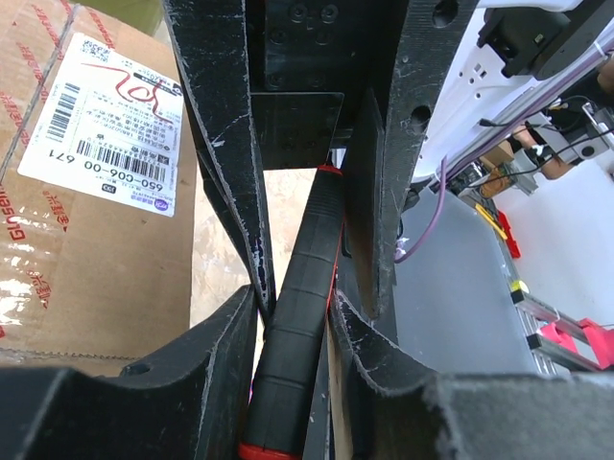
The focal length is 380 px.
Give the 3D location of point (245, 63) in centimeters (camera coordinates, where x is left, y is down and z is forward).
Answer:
(1.9, -4.7, 10.2)

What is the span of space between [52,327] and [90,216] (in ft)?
0.190

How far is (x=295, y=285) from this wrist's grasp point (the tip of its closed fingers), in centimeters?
2.5

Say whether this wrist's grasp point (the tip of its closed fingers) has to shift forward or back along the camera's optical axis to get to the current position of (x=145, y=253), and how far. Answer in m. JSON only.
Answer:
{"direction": "forward", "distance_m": 0.042}

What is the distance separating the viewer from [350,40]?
0.391 feet

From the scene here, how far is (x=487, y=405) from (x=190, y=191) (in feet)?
0.740

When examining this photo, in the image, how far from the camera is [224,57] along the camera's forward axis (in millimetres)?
101

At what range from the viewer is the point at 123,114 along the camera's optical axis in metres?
0.230

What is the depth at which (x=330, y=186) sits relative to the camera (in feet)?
0.506

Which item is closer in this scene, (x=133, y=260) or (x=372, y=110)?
(x=372, y=110)

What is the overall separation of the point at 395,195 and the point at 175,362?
8.3 centimetres

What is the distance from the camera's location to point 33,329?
0.470 feet

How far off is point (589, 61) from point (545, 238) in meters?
2.241

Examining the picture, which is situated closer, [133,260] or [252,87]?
[252,87]

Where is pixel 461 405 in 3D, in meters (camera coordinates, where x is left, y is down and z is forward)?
(-0.012, 0.015, 0.031)

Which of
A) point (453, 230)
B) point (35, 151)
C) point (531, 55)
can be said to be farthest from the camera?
point (453, 230)

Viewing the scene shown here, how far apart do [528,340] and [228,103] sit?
0.882m

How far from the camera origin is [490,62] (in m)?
0.403

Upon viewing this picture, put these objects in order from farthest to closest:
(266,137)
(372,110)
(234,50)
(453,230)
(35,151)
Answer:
(453,230), (35,151), (266,137), (372,110), (234,50)

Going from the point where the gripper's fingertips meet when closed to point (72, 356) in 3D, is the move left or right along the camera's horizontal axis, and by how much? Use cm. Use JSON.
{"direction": "left", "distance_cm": 8.9}

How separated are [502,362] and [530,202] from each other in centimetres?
258.7

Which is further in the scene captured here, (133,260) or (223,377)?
(133,260)

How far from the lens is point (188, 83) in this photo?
0.104 metres

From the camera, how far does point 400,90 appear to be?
112 millimetres

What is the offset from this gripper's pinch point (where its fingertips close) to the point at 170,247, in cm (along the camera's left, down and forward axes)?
(6.9, -1.7, 5.4)

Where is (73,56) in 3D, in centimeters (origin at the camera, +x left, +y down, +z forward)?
(14.9, -11.0, 22.9)

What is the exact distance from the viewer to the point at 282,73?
0.422 ft
